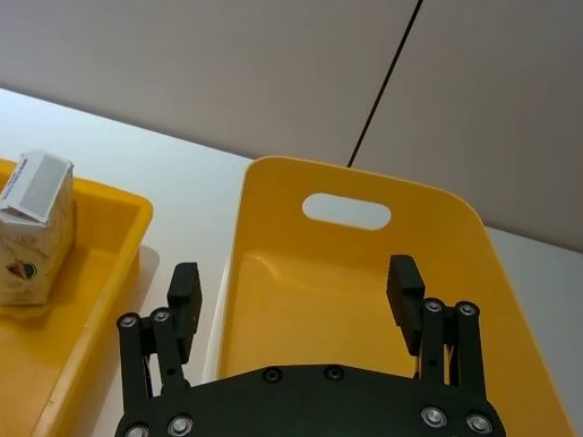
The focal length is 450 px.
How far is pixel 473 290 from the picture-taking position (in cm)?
36.1

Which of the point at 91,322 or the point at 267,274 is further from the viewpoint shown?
the point at 267,274

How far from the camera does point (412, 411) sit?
10.8 cm

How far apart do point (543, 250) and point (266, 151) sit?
378mm

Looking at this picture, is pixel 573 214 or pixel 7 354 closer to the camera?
pixel 7 354

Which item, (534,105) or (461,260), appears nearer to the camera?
(461,260)

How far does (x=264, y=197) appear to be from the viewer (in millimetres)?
377

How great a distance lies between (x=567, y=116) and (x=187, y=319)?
470 mm

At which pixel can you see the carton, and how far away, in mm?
(32, 234), 276 mm

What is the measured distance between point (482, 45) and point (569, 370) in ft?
1.105

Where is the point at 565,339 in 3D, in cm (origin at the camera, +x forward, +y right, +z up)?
(48.6, 29.4, -12.9)

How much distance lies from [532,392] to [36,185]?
34.4 centimetres

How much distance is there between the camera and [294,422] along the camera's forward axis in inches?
4.18

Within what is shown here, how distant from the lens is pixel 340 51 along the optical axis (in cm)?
45.1

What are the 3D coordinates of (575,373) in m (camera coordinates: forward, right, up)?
(0.459, 0.286, -0.156)

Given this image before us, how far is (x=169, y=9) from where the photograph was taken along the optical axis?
1.430ft

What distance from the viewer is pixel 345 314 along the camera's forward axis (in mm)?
415

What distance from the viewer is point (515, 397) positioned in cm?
29.7
